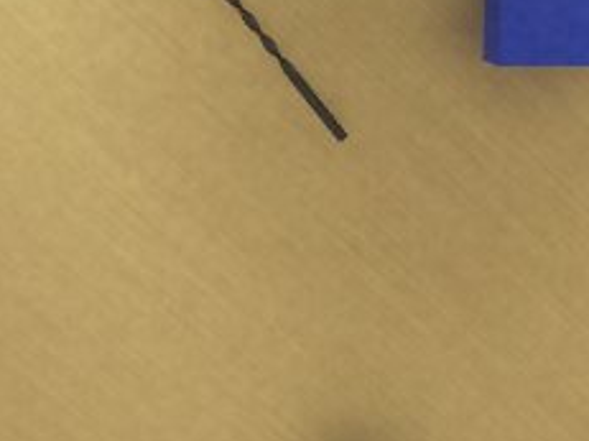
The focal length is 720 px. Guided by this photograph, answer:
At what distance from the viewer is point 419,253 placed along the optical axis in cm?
27.4

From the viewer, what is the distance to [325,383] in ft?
0.964

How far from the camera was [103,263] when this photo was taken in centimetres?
29.3

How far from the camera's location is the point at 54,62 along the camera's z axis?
27.5 centimetres

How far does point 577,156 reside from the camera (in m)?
0.256

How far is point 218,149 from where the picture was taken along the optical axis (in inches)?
10.81

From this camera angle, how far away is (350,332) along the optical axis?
0.940 feet

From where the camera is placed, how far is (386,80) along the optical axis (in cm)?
25.9

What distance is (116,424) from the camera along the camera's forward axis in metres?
0.312
